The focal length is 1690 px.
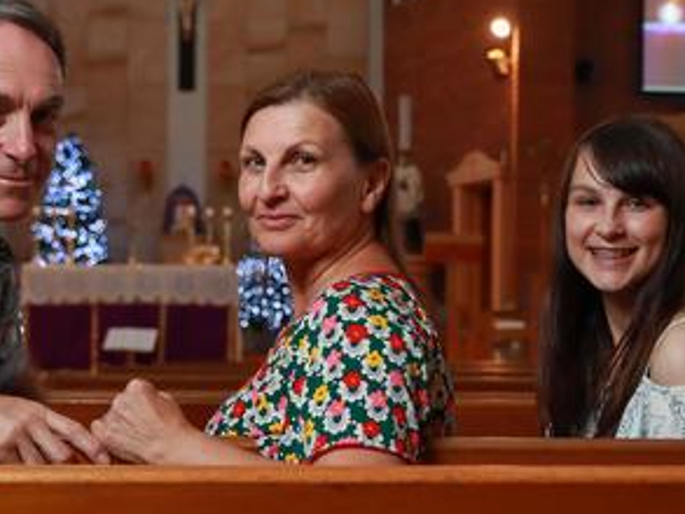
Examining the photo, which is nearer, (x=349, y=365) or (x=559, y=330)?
(x=349, y=365)

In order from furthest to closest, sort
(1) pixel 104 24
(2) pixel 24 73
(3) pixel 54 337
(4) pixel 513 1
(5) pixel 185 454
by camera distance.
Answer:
(1) pixel 104 24 > (4) pixel 513 1 > (3) pixel 54 337 > (2) pixel 24 73 > (5) pixel 185 454

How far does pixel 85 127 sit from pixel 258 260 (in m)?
2.95

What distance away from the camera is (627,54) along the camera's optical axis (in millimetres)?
14329

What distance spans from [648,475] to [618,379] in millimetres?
909

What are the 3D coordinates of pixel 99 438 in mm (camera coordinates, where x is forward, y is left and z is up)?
(1780, 256, -191)

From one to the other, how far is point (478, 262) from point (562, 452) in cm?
1042

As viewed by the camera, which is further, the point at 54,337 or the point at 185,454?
the point at 54,337

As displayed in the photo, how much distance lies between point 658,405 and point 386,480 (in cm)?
90

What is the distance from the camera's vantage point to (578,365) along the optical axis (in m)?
2.43

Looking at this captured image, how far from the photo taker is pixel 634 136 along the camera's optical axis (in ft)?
7.72

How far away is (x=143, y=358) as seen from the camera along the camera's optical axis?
11.6 meters

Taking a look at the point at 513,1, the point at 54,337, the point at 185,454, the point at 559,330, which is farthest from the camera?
the point at 513,1

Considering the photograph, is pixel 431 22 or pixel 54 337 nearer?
pixel 54 337

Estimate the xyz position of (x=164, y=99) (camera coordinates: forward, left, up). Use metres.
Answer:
(17.04, 1.79, 1.59)

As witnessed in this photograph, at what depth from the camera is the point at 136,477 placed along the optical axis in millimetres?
1347

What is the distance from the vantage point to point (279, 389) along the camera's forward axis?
1867 millimetres

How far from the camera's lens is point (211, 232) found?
52.8ft

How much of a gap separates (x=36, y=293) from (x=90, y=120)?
6031 millimetres

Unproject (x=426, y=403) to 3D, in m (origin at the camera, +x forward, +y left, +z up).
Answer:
(1.81, -0.09, -0.16)

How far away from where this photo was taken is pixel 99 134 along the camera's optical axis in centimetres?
1699

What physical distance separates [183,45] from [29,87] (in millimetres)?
15145

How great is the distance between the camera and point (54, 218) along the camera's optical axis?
48.9 ft
